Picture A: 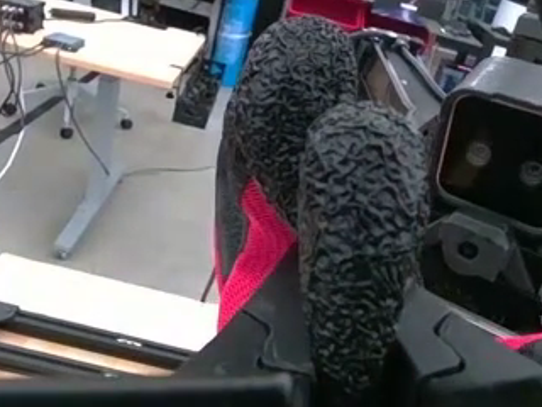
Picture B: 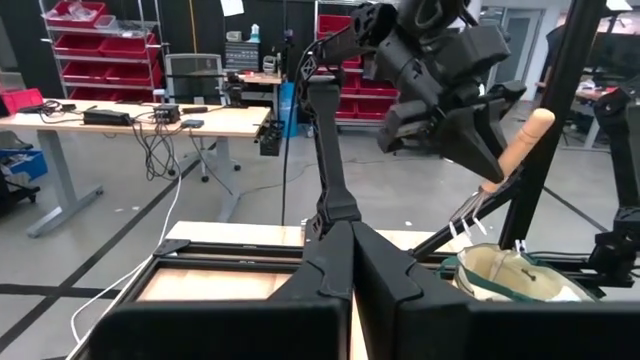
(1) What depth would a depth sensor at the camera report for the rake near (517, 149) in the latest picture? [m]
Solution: 0.293
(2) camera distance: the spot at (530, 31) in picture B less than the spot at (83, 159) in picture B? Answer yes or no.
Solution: no
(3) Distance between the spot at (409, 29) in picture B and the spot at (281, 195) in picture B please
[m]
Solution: 2.618
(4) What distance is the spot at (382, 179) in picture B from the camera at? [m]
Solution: 3.367
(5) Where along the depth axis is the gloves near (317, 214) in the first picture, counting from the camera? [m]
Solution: 0.068
